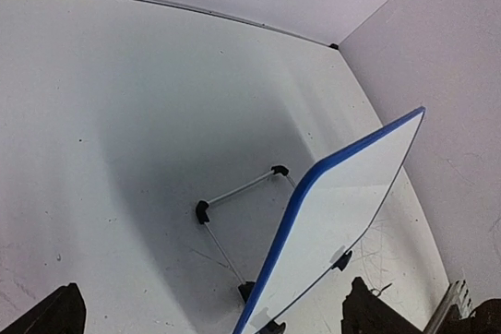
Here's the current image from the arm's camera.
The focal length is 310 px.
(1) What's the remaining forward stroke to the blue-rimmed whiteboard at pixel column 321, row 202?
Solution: 8.6 centimeters.
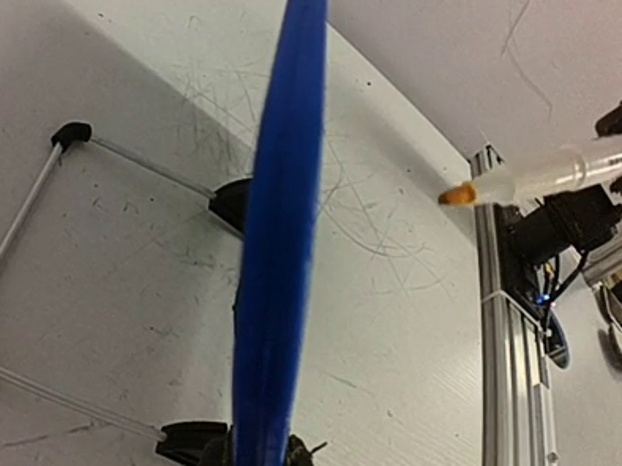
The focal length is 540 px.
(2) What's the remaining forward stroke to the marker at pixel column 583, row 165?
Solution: 2.7 centimeters.
